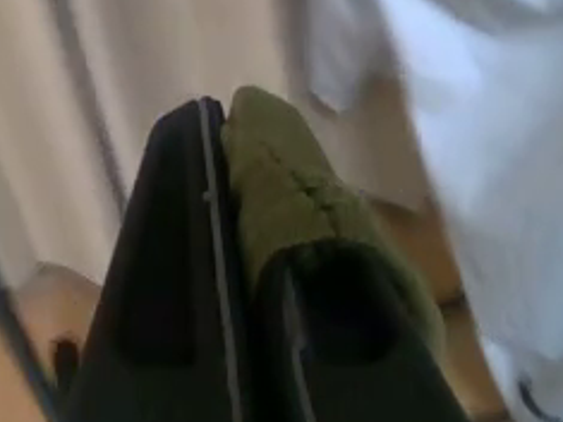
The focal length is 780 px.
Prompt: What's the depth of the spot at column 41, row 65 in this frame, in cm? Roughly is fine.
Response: 75

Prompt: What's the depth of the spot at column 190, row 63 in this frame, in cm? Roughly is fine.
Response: 85

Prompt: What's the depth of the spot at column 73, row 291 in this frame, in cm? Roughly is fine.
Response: 107

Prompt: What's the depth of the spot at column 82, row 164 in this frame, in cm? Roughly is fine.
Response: 85

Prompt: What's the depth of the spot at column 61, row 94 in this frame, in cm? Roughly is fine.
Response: 77

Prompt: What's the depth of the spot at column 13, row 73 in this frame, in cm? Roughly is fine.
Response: 75

